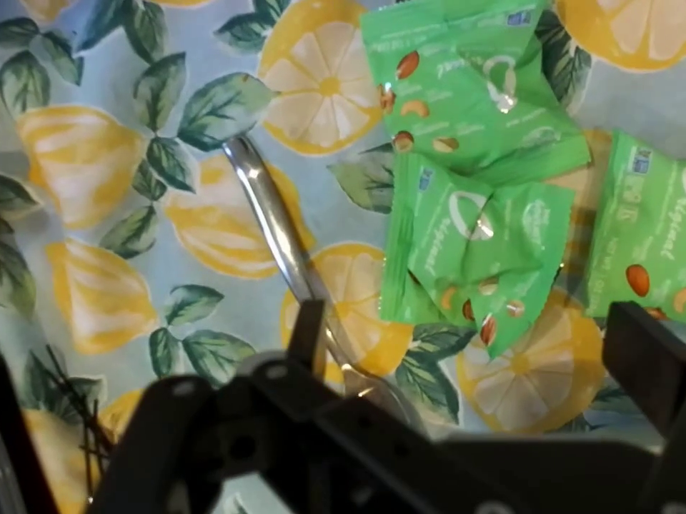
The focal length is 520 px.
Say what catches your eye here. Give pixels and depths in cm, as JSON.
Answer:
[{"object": "silver spoon", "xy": [275, 215], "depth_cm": 28.2}, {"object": "green sachet", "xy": [483, 250], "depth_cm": 24.2}]

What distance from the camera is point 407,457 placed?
82 mm

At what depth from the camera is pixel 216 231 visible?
0.296m

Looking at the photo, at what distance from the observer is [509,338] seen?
243 mm

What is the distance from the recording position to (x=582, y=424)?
0.846 ft

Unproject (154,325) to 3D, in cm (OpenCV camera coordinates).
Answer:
(-11.0, 4.1, 31.4)

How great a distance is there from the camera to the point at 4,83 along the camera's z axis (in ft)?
0.995

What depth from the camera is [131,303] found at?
1.031 feet

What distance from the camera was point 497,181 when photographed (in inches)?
9.79

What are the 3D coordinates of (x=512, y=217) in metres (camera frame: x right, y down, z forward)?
(0.077, -0.018, 0.234)

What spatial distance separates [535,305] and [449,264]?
44 mm

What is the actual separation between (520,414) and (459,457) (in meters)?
0.199

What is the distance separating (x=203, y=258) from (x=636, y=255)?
0.725ft

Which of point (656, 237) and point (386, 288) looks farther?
point (386, 288)

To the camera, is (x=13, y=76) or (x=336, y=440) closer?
(x=336, y=440)

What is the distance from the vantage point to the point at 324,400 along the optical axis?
0.100 meters

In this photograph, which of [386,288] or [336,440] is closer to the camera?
[336,440]
